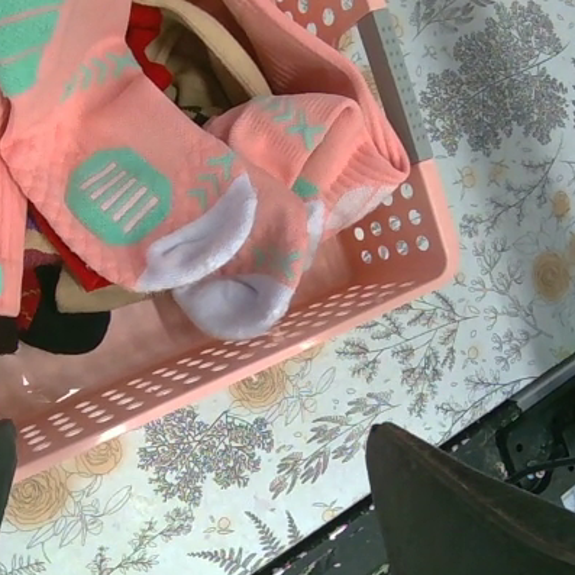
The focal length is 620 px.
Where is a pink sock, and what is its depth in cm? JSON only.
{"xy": [141, 189], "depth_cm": 29.9}
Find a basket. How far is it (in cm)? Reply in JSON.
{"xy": [132, 365], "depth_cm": 35.0}
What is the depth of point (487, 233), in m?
0.45
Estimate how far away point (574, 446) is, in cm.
46.1
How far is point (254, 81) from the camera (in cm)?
32.2
